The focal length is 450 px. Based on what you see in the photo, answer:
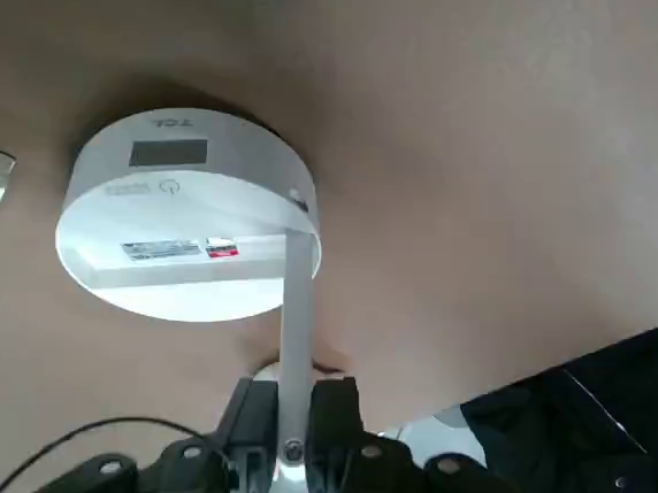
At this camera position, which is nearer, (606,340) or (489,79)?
(489,79)

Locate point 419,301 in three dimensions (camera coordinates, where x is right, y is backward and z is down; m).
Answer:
(0.068, -0.333, 0.042)

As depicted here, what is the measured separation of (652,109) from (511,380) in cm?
34.6

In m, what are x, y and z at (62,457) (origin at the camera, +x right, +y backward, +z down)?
(-0.311, -0.504, 0.247)

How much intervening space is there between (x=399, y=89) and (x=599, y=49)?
0.087m

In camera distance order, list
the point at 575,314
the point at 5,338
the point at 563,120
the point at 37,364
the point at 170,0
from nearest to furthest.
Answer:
the point at 170,0
the point at 563,120
the point at 5,338
the point at 37,364
the point at 575,314

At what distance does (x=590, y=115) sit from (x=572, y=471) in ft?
1.843

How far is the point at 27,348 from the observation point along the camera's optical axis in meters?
0.318

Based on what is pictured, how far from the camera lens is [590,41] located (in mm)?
189

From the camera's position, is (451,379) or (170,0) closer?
(170,0)

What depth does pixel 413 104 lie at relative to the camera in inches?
7.95

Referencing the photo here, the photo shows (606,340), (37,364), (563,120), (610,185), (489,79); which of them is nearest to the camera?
(489,79)

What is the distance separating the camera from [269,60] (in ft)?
0.584

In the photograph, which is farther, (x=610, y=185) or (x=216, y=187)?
(x=610, y=185)

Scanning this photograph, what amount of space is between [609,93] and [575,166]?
44 millimetres

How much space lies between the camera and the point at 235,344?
34.9 cm

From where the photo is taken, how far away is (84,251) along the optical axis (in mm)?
198

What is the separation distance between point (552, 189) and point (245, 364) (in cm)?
27.0

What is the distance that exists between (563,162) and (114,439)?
0.505m

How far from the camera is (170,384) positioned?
1.280 ft

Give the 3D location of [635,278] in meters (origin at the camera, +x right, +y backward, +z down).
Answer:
(0.240, -0.346, 0.025)

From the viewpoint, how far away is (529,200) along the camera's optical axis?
0.857 ft

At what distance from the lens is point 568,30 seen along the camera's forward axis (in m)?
0.184
